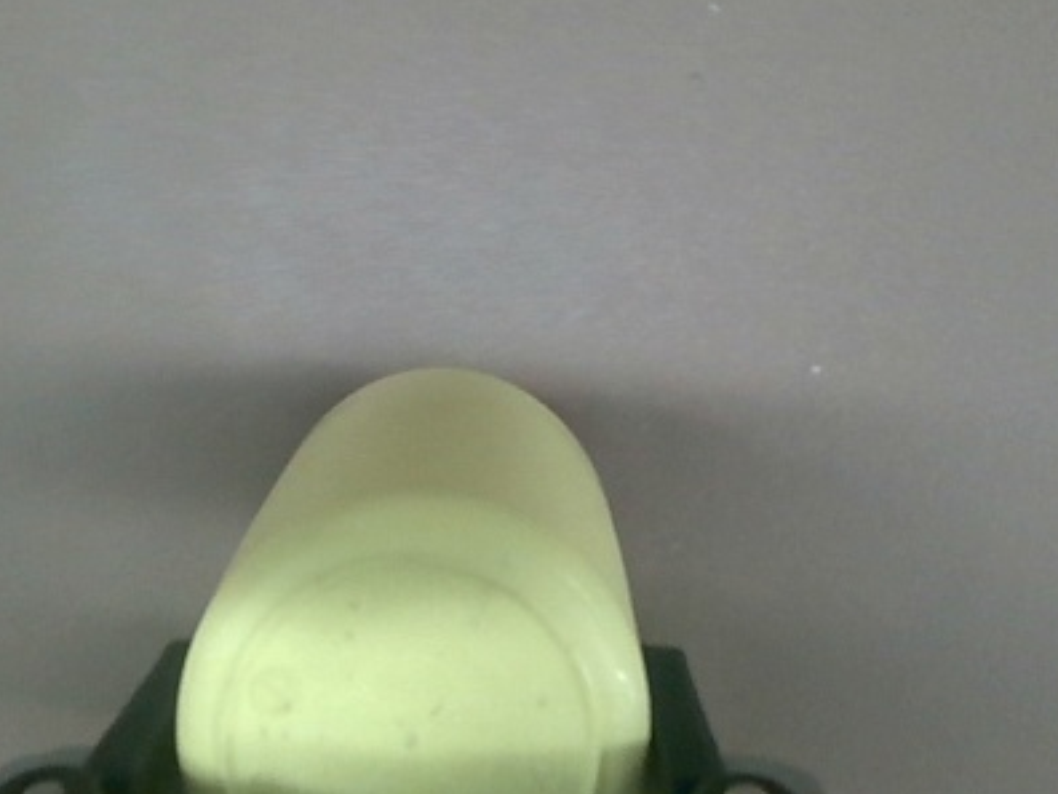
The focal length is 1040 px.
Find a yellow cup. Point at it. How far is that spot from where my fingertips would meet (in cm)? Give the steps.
Where the fingertips would meet: pixel (432, 699), depth ~ 16.4 cm
Yellow cup: pixel (415, 693), depth ~ 13.0 cm
Ahead = object depth - fingertip depth = 13.0 - 16.4 = -3.4 cm
Right of the fingertips ~ 0.0 cm
Down from the fingertips ~ -1.3 cm
Total distance = sqrt(ahead**2 + right**2 + down**2) = sqrt((-3.4)**2 + 0.0**2 + (-1.3)**2) = 3.6 cm
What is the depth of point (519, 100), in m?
0.226
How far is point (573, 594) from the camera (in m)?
0.134
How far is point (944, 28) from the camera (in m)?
0.229
